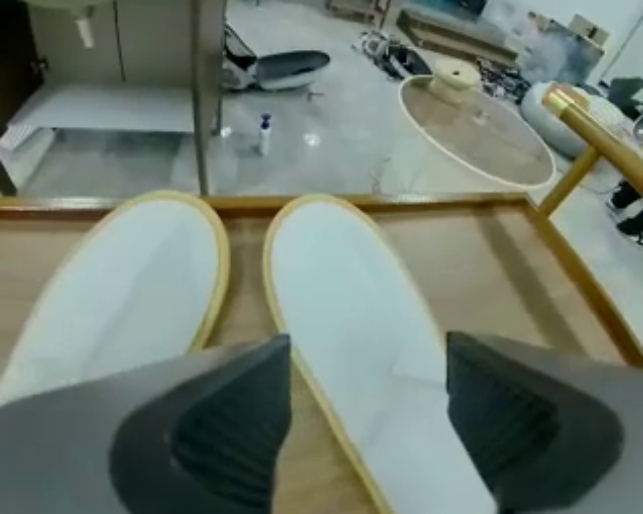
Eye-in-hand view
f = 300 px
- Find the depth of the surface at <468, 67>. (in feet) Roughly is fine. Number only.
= 3
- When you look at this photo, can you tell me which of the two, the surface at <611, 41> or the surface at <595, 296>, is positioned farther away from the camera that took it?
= surface at <611, 41>
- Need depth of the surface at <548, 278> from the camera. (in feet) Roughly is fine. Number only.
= 1
